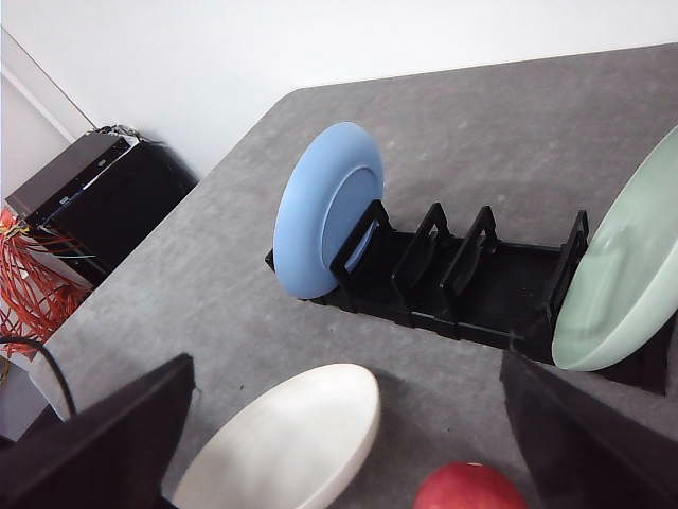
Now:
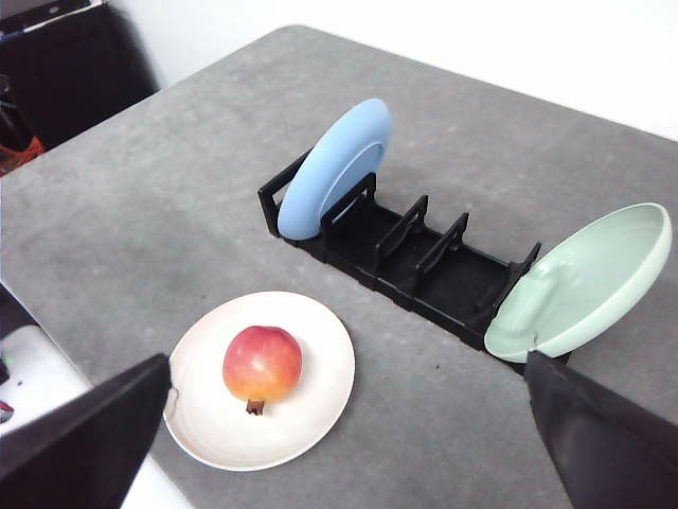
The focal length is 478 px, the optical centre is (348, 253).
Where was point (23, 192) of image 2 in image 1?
[81, 331]
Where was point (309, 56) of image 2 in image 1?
[309, 113]
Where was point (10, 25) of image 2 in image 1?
[71, 189]
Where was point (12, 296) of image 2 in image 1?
hidden
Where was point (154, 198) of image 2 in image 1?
[188, 300]
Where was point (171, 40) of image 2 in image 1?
[203, 151]
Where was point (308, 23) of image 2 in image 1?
[303, 85]
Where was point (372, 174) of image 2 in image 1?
[376, 202]
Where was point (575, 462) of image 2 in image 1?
on the gripper
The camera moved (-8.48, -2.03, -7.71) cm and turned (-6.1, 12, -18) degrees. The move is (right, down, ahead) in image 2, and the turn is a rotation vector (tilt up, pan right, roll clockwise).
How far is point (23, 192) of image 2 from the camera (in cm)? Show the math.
In image 1: (81, 331)
Lens distortion: small
Without the rotation = (81, 331) rotated by (6.1, -12, 18) degrees = (-73, 172)
Shift in x = -73 - 23 = -96 px
Pixels from centre = -73 - 348 = -421 px
Depth = (focal length × move right - pixels from centre × move ahead) / shift = (478 × (-8.48) - (-421) × (-7.71)) / (-96) = (-4053.44 - 3245.91) / (-96) = -7299.35 / (-96) = 76.0 cm
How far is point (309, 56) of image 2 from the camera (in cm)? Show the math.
In image 1: (309, 113)
Lens distortion: small
Without the rotation = (309, 113) rotated by (6.1, -12, 18) degrees = (261, 29)
Shift in x = 261 - 309 = -48 px
Pixels from centre = 261 - 348 = -87 px
Depth = (focal length × move right - pixels from centre × move ahead) / shift = (478 × (-8.48) - (-87) × (-7.71)) / (-48) = (-4053.44 - 670.77) / (-48) = -4724.21 / (-48) = 98.4 cm
